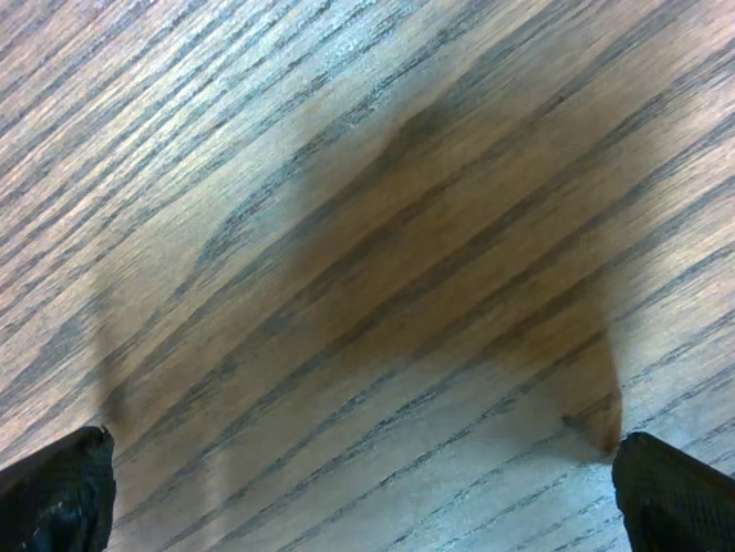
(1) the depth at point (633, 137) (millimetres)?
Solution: That's 83 mm.
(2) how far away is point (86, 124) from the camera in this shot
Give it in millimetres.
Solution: 91 mm or so.
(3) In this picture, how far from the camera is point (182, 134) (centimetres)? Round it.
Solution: I'd say 9 cm.
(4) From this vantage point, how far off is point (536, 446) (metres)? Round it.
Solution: Roughly 0.10 m.
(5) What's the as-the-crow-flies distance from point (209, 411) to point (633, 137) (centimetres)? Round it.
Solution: Around 10 cm.
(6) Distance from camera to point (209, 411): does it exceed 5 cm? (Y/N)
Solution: Y
